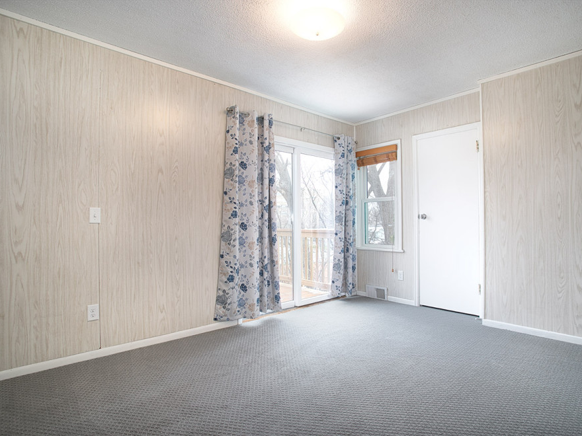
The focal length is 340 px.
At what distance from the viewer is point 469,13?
2.22 m

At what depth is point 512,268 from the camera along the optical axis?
3063 millimetres

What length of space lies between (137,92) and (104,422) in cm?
233

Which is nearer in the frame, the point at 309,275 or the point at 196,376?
the point at 196,376

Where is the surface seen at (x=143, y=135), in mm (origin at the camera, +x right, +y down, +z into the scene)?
(-1206, -674, 2859)

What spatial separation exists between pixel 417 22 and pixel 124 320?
10.1 ft

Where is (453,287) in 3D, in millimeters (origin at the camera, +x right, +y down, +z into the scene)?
(1803, 766, 3736)

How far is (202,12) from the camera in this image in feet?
7.44

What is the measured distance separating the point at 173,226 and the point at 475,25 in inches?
110

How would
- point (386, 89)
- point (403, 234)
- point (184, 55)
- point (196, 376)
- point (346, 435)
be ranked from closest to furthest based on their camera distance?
point (346, 435) → point (196, 376) → point (184, 55) → point (386, 89) → point (403, 234)

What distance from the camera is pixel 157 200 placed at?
2.92m

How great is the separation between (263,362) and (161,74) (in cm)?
249

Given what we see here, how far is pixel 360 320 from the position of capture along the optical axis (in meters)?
3.47

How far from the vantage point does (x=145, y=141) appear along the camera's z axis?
2868 mm

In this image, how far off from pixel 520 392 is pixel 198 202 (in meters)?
2.76

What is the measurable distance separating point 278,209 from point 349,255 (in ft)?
4.03

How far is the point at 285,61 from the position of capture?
9.57 ft

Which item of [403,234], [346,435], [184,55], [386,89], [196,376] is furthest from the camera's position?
[403,234]

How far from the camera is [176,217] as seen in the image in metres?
3.02

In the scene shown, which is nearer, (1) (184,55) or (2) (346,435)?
(2) (346,435)

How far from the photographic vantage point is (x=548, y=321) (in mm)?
2841

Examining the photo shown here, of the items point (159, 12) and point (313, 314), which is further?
point (313, 314)

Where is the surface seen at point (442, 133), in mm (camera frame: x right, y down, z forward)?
(1702, -955, 3793)
